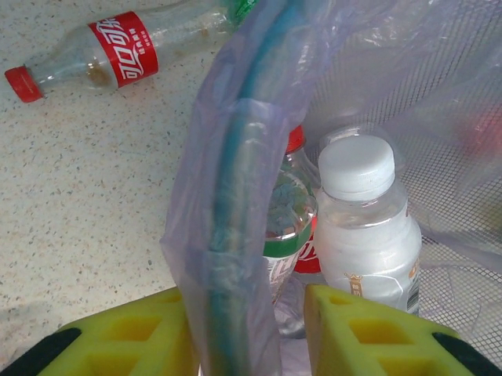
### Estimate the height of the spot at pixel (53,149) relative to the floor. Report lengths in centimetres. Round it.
0

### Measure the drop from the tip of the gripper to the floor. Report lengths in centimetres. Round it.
25

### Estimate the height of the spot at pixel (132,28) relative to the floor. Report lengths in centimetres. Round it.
6

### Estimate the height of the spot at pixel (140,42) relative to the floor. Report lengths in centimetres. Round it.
6

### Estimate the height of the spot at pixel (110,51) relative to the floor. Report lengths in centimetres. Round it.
6

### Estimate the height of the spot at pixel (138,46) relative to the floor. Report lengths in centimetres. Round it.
6

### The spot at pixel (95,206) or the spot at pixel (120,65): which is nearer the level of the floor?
spot at pixel (95,206)

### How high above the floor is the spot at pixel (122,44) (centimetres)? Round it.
6

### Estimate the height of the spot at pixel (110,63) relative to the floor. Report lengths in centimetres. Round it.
5

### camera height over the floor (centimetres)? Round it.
34

